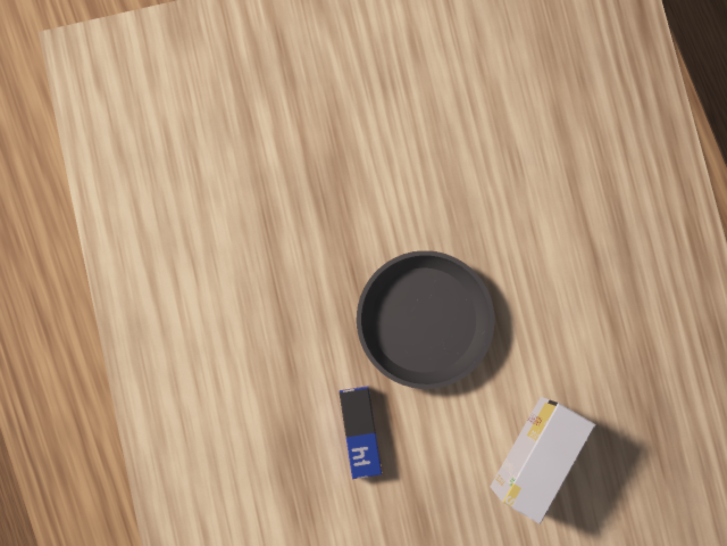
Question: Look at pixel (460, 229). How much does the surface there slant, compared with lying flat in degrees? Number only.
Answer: 0

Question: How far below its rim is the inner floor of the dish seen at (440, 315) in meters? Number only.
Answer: 0.014

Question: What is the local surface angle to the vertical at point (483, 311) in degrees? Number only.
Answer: 28

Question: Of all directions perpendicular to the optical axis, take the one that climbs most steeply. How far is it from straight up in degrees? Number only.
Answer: 85

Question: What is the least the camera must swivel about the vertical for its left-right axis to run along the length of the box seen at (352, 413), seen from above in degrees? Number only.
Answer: 81

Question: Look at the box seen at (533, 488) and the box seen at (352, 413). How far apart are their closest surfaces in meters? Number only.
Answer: 0.071

